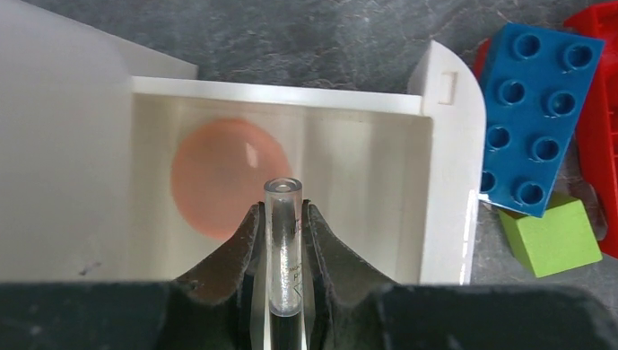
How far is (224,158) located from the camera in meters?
0.171

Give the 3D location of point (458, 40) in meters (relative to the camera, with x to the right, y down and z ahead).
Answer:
(0.067, -0.060, 0.175)

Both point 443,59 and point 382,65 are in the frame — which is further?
point 382,65

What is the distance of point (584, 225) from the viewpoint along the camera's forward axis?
0.151 m

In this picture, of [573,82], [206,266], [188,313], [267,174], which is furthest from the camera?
[267,174]

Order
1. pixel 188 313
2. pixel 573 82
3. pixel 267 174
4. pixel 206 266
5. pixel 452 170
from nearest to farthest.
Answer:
pixel 188 313
pixel 206 266
pixel 452 170
pixel 573 82
pixel 267 174

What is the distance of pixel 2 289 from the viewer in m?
0.033

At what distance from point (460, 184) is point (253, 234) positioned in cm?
5.9

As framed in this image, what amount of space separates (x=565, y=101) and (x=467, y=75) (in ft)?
0.183

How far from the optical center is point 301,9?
0.185m

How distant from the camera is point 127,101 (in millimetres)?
122

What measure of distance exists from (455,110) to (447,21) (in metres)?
0.089

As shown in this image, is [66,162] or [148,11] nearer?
[66,162]

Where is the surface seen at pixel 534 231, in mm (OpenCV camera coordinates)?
(88, 22, 155)

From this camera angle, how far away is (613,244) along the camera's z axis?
6.08 inches

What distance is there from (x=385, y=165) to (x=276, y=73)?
2.74 inches

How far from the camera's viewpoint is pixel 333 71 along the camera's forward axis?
0.186m

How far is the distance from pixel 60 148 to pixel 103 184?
0.066 feet

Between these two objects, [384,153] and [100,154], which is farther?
[384,153]

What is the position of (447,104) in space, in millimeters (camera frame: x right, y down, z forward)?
(37, -19, 107)

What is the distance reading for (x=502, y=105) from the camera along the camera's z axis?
0.140 meters

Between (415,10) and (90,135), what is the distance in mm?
145

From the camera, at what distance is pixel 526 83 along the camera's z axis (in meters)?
0.138
